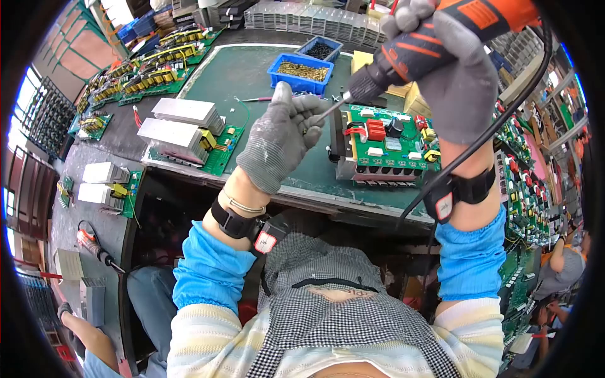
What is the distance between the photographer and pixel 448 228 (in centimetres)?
21.3

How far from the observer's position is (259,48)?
20.39 inches

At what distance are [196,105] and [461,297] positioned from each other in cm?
55.0

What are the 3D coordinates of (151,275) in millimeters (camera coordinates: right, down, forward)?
(-407, 243, 366)

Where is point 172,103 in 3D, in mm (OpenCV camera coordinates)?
(-286, -184, 331)

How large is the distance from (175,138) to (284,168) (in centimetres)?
23.3

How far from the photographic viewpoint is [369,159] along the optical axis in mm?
286

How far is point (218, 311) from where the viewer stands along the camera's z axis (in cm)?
19.0

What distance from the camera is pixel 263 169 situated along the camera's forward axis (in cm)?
22.0

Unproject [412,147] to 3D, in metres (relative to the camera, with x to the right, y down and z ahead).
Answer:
(0.201, -0.071, 0.302)

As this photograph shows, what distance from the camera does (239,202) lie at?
235 millimetres

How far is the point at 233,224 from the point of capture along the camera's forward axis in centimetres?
23.5

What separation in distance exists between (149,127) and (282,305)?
0.424 m

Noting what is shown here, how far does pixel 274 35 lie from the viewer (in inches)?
21.74

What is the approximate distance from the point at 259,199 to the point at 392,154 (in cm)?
22.1

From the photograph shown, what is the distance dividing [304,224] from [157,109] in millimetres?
518

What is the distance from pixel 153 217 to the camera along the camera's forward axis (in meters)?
0.763
